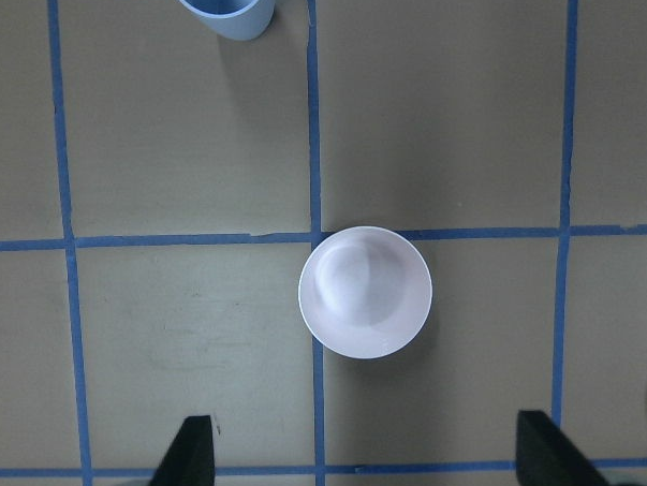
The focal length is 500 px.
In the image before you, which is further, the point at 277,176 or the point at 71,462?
the point at 71,462

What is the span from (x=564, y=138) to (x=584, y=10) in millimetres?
117

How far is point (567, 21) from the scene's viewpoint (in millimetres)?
457

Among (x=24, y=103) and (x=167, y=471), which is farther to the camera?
(x=24, y=103)

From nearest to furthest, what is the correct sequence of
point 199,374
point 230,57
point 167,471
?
1. point 167,471
2. point 230,57
3. point 199,374

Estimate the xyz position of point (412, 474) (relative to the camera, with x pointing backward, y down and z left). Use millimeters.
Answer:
(-507, 237, -91)

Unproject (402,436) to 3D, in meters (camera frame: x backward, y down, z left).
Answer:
(-0.502, 0.195, -0.080)

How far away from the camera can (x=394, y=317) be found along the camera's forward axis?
48.0cm

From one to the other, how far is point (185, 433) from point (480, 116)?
0.417 meters

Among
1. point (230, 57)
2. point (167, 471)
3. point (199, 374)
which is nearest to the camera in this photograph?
point (167, 471)

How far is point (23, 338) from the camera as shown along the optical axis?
1.612ft

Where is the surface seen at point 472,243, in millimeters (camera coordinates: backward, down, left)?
(-480, 0, -144)

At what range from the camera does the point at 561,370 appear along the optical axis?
0.495 metres

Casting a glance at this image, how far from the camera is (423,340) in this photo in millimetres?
491

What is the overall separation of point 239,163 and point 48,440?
34.3 centimetres

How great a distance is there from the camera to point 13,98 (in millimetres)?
465

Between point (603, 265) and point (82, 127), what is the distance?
516 millimetres

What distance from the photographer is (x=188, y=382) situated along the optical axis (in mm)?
496

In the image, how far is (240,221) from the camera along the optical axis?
0.478 metres

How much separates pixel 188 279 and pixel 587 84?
420mm

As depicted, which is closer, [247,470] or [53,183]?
[53,183]

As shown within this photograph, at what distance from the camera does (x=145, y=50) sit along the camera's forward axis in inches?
18.11

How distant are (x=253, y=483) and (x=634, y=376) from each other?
0.399m
